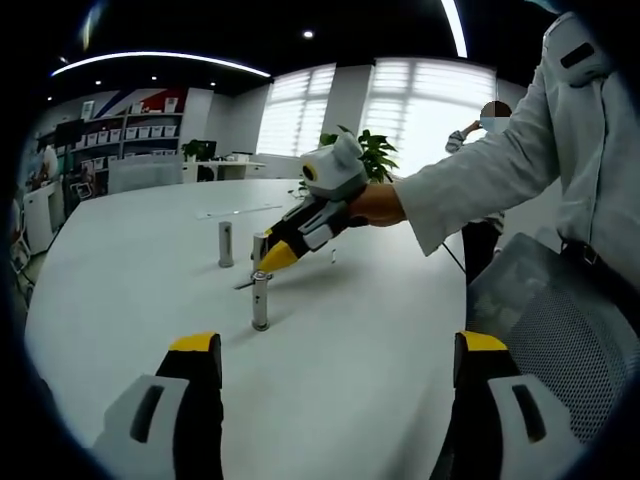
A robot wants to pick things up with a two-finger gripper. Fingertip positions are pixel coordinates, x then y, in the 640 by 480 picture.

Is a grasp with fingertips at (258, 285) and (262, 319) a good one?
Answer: Yes

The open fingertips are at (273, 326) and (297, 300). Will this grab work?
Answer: No

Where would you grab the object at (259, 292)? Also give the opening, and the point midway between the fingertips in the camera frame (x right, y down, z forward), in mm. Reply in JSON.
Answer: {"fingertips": [[241, 300], [280, 301]], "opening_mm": 38, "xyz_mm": [-71, 54, 188]}

